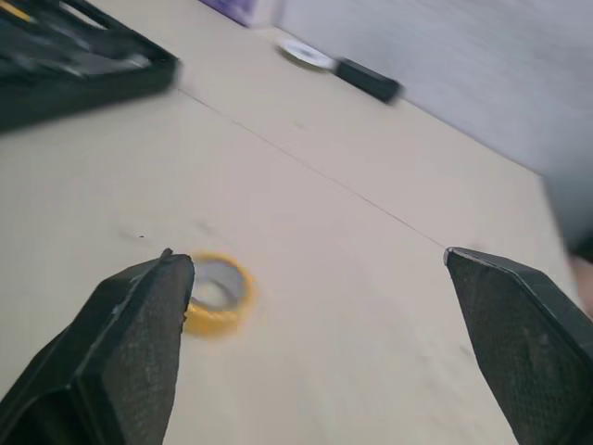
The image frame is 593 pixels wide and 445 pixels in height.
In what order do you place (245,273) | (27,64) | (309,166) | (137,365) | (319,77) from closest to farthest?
(137,365) < (245,273) < (27,64) < (309,166) < (319,77)

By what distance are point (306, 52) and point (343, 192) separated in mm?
363

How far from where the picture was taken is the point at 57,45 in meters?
0.30

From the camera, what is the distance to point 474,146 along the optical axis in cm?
59.4

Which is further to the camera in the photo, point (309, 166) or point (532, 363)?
point (309, 166)

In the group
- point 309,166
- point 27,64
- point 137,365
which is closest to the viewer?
point 137,365

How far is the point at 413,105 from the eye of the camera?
2.116 ft

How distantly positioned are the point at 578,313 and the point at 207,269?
0.580ft

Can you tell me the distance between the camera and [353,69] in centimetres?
60.6

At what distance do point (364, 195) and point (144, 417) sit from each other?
1.011 feet

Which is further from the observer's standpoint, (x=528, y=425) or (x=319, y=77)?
(x=319, y=77)

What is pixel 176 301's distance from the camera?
3.43 inches

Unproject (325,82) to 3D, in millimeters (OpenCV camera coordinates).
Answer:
(45, -213, 553)

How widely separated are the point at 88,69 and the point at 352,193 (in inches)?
9.68

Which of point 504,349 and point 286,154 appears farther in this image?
point 286,154

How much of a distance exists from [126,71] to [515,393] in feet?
1.11

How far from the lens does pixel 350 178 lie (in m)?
0.37

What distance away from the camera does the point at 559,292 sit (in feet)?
0.22

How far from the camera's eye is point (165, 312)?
3.09 inches

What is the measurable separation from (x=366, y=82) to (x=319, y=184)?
1.116ft

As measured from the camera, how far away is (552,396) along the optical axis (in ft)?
0.20

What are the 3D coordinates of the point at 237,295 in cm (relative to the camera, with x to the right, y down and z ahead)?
(-3.2, 3.9, 19.9)

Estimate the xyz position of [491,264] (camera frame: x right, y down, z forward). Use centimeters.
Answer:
(4.3, 0.9, 7.9)
